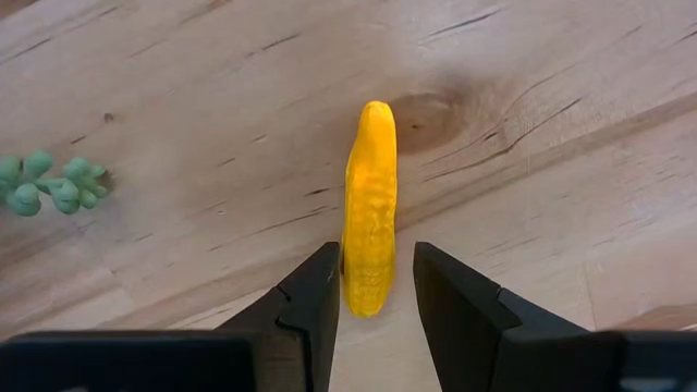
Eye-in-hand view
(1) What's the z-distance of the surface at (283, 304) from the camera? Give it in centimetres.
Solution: 7
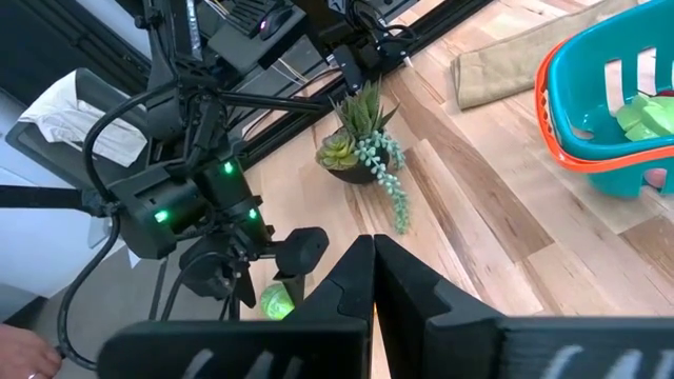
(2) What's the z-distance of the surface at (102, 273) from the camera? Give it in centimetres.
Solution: 301
